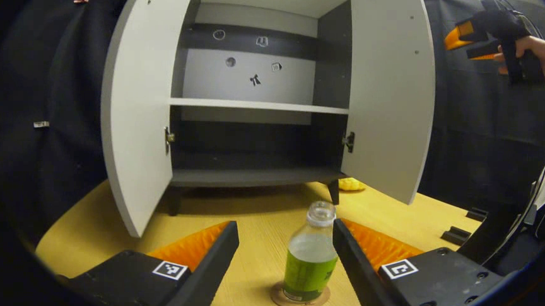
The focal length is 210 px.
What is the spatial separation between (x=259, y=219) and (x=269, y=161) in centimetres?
21.1

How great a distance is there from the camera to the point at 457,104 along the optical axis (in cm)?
93.5

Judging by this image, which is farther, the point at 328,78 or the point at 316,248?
the point at 328,78

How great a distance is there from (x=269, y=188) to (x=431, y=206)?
23.66 inches

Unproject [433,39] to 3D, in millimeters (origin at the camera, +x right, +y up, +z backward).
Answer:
(1205, 916, -911)

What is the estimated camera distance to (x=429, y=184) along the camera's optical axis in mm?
1172

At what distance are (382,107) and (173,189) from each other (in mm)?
552

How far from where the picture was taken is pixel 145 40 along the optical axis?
19.5 centimetres

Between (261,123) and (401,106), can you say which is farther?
(261,123)

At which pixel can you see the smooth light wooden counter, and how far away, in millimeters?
(260,215), 541 millimeters

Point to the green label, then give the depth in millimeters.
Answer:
(308, 274), 210 millimeters

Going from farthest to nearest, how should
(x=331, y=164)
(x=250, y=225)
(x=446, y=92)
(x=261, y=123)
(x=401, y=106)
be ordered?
(x=446, y=92) > (x=261, y=123) > (x=331, y=164) > (x=250, y=225) > (x=401, y=106)

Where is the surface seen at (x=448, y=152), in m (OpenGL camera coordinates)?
(1.232, -0.045, -1.031)

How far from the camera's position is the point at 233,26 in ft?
1.970

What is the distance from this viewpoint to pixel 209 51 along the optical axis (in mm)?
612

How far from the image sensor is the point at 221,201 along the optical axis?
0.596 meters

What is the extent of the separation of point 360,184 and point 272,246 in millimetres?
434

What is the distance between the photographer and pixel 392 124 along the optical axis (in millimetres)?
372

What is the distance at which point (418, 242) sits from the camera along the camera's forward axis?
0.363 meters
